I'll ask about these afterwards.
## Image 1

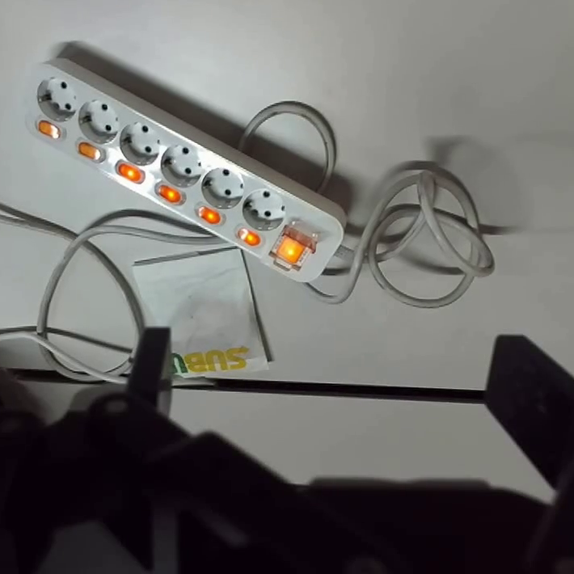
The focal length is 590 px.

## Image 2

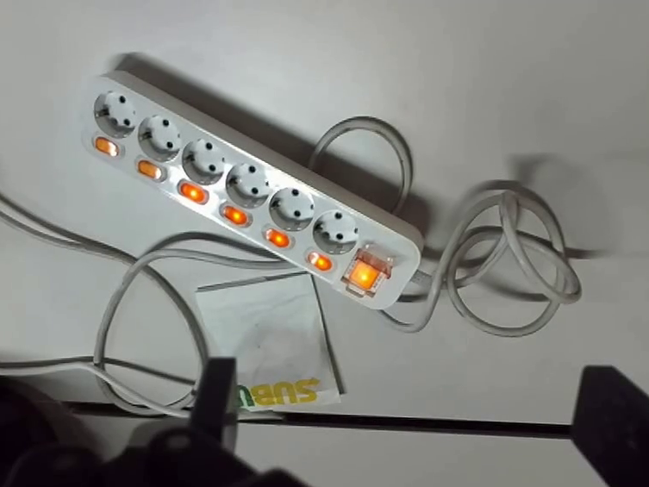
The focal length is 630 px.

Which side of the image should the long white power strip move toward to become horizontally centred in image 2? right
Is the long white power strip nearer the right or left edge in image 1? left
